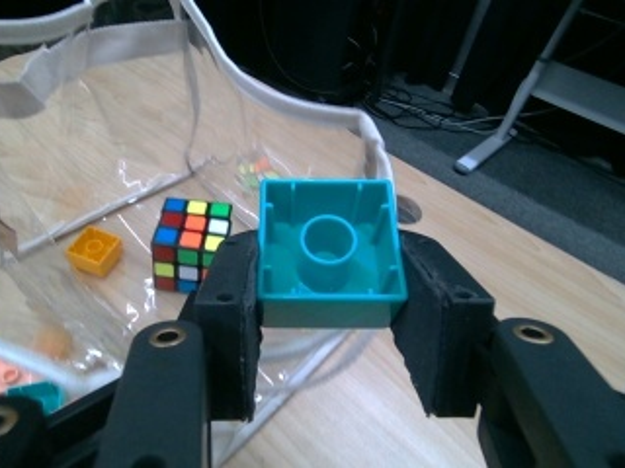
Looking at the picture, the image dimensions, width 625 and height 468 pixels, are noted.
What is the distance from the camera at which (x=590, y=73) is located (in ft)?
5.605

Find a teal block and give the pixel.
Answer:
(331, 256)

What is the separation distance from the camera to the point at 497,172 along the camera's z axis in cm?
177.1

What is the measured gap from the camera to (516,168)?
5.975ft

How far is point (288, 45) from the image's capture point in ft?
5.617

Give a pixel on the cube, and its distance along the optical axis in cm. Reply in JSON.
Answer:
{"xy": [190, 240], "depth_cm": 31.4}

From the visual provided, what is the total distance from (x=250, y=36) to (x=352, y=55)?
442 millimetres

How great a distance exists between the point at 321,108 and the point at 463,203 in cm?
35.2

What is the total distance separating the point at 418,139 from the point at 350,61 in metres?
0.451

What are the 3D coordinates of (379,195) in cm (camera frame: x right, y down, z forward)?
(1.7, -1.0, 10.9)

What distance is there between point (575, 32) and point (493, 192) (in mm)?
705

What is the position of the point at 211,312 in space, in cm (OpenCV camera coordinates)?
(-1.7, 1.3, 7.1)

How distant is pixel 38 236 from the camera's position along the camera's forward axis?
1.160 feet

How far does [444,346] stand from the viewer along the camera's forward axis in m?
0.075

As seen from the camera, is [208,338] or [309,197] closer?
[208,338]

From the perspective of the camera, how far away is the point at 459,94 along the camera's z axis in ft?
6.833

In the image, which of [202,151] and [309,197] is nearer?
[309,197]

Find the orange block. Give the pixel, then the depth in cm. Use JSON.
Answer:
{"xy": [92, 250], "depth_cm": 33.9}

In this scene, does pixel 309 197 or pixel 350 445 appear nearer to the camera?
pixel 309 197

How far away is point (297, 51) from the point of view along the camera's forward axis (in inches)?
67.59
